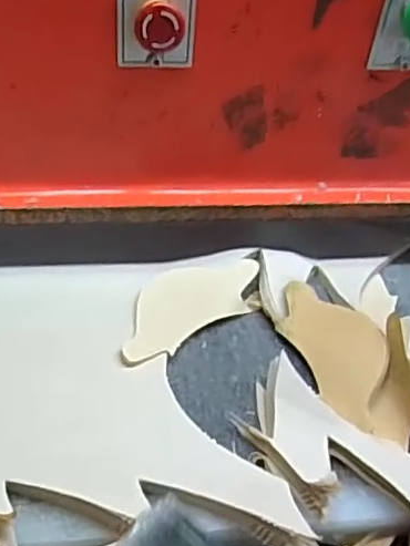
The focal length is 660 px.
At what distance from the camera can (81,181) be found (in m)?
0.60

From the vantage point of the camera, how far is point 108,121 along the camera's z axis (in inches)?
22.66

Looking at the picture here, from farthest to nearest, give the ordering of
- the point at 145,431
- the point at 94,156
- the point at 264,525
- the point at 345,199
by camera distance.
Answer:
1. the point at 345,199
2. the point at 94,156
3. the point at 145,431
4. the point at 264,525

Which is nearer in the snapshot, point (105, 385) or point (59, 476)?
point (59, 476)

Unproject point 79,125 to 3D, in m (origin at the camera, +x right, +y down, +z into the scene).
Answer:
(-0.108, -0.125, 0.572)

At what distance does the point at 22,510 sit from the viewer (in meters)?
0.49

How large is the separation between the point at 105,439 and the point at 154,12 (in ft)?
1.09

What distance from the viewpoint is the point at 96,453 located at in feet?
1.73

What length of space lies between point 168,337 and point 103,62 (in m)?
0.24

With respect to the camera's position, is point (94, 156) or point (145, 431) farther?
point (94, 156)

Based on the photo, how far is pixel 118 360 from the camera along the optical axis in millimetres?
582

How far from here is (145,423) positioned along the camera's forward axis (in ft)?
1.78

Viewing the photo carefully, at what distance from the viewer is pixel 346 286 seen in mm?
680

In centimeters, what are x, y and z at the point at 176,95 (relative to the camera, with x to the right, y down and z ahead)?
(-2.4, -14.9, 57.0)

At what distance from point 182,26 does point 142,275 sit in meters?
0.23

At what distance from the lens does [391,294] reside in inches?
27.39

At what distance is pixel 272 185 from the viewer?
65.3 cm

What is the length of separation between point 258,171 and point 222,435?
0.25 m

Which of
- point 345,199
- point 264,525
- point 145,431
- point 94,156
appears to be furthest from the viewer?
point 345,199

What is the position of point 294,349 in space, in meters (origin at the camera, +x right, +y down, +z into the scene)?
(0.082, 0.071, 0.615)

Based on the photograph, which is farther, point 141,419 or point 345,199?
point 345,199

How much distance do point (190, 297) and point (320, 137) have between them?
191mm

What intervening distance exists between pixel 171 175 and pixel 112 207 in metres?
0.06
